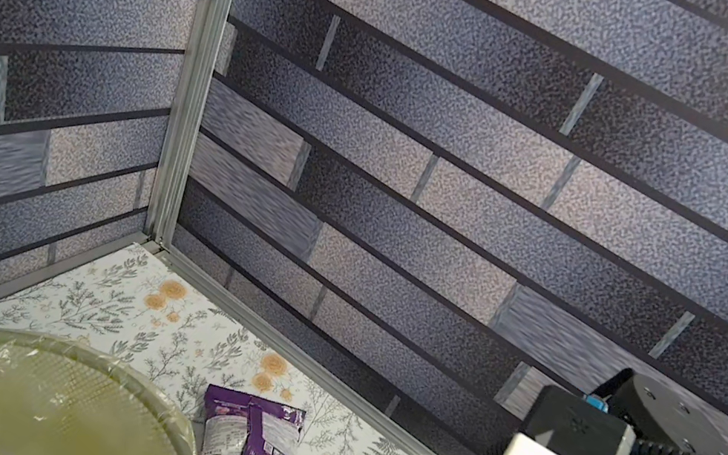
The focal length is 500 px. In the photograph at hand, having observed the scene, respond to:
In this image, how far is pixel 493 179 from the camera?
0.650 metres

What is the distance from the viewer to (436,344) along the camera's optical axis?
0.748m

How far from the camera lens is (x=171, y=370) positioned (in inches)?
25.73

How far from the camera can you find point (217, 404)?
2.001ft

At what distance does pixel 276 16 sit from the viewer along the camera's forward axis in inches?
28.10

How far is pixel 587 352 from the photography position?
2.170 feet

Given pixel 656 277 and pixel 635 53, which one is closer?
pixel 635 53

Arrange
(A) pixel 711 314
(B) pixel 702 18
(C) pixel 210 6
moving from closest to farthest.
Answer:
1. (B) pixel 702 18
2. (A) pixel 711 314
3. (C) pixel 210 6

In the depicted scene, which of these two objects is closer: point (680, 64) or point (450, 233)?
point (680, 64)

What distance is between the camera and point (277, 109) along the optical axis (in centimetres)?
75.3

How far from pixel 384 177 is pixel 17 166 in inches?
18.51

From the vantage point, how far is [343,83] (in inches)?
27.51

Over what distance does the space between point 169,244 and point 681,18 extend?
0.815 meters

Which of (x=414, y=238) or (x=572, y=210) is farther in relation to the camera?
(x=414, y=238)

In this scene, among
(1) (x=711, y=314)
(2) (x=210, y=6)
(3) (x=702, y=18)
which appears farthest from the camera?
(2) (x=210, y=6)

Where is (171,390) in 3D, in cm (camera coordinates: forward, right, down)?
(62.9, -24.9, 19.6)

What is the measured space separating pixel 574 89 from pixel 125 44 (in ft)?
1.862

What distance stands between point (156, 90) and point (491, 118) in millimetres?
493

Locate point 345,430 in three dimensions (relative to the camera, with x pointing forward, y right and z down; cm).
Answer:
(70.1, -2.7, 27.0)

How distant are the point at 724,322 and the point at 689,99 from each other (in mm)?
245

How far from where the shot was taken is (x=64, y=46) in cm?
58.2

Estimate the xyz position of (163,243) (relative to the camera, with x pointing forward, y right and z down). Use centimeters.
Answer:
(90.5, -36.9, 2.8)
